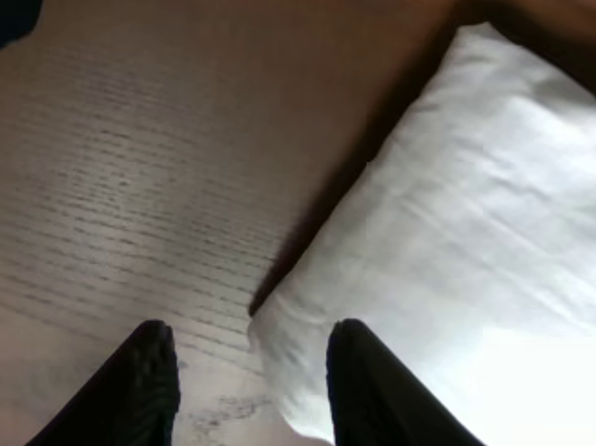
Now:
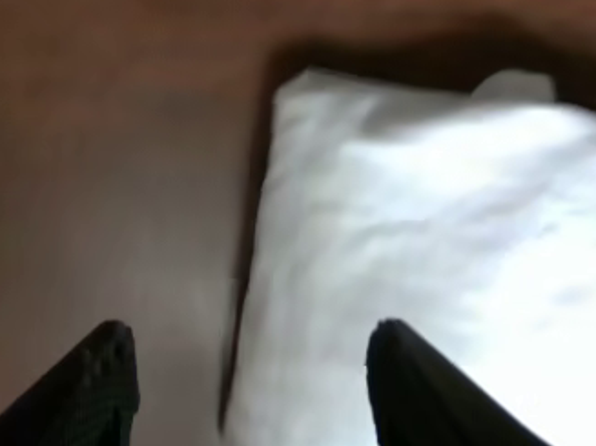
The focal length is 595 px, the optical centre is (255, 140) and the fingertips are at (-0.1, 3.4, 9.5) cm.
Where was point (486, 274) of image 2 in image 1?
[586, 261]
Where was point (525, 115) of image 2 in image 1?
out of view
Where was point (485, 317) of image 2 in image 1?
[570, 298]
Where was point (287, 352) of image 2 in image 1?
[373, 260]
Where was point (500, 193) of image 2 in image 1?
out of view
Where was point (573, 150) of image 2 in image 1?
out of view
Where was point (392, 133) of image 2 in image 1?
[558, 107]
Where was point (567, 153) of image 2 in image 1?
out of view
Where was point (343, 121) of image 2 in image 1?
[520, 77]
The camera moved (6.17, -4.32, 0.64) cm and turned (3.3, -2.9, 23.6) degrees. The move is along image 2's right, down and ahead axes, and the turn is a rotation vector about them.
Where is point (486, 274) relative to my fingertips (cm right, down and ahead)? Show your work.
Same point in image 1: (586, 261)
Lens distortion: small
Without the rotation = (586, 261) rotated by (-3.3, 2.9, -23.6) degrees = (657, 145)
Disparity in x = 657 - 486 = 171 px
Pixels from centre = 657 - 255 = 402 px
Depth = (focal length · move right - pixels from centre · move ahead) / disparity = (595 · 6.17 - 402 · 0.64) / 171 = (3671.15 - 257.28) / 171 = 3413.87 / 171 = 20.0 cm
Right of the camera = (x - centre x) · depth / focal length = (486 - 255) · 20.0 / 595 = 7.8 cm
Down from the camera = (y - centre y) · depth / focal length = (274 - 140) · 20.0 / 595 = 4.5 cm
Offset = (right, down, depth) - fingertips = (7.8, 4.5, 20.0) - (-0.1, 3.4, 9.5) = (7.9, 1.1, 10.5) cm
Would the fingertips close on that exact spot? no
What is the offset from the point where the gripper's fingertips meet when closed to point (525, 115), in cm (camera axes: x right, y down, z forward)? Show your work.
Same point in image 1: out of view, so can't triangulate
Estimated depth ≈ 19.6 cm
Right of the camera = (x - centre x) · depth / focal length = (525 - 255) · 19.6 / 595 = 8.9 cm
Down from the camera = (y - centre y) · depth / focal length = (115 - 140) · 19.6 / 595 = -0.8 cm
Offset = (right, down, depth) - fingertips = (8.9, -0.8, 19.6) - (-0.1, 3.4, 9.5) = (9.0, -4.2, 10.1) cm
Would the fingertips close on that exact spot? no
